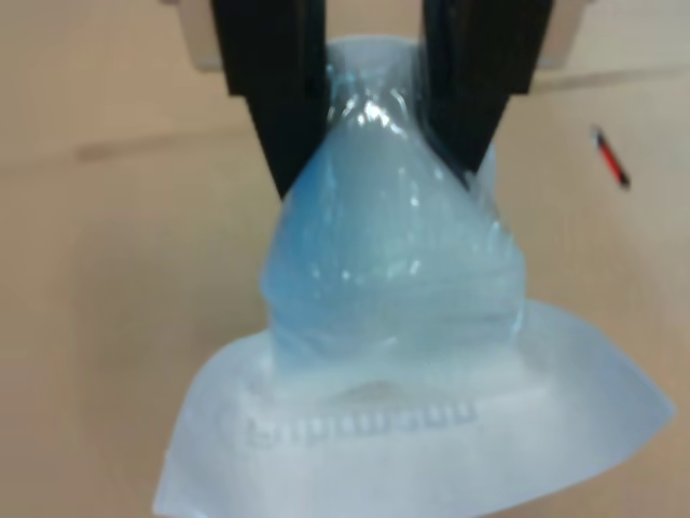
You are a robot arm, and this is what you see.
Q1. Which is at less depth: point 175,434 or point 119,260?
A1. Point 175,434

Q2. quick q: point 86,447 farther from cam than point 71,136? (Y/N)
A2. N

Q3. From the camera, how far is point 13,172?
A3. Approximately 8.7 inches

Q4. Checking: how far is point 656,76 from my camera right now?
A4. Approximately 11.4 inches

